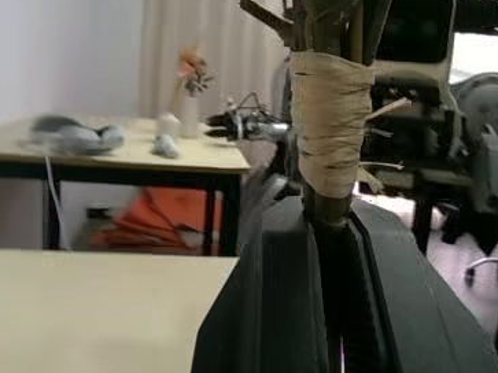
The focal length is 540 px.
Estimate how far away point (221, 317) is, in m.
0.069
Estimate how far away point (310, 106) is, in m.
0.080
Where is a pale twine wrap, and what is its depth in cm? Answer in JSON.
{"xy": [331, 109], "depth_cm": 7.9}
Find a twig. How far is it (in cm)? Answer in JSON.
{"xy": [371, 48], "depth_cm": 7.9}
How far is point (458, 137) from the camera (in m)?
0.284
